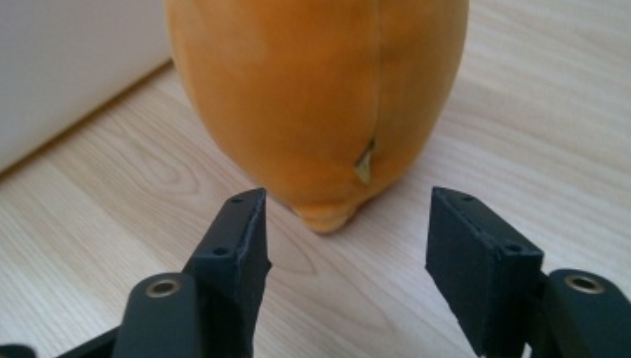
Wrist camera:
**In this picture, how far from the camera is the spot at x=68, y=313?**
roughly 6.3 in

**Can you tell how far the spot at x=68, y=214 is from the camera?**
roughly 7.5 in

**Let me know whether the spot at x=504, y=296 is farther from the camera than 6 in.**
no

